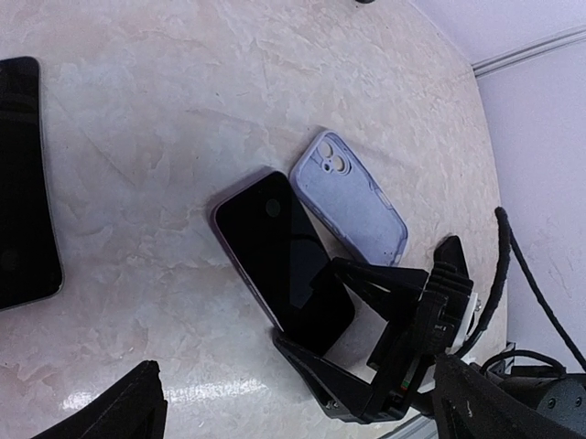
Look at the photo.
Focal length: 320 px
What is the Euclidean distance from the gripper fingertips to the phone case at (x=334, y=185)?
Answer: about 0.214 m
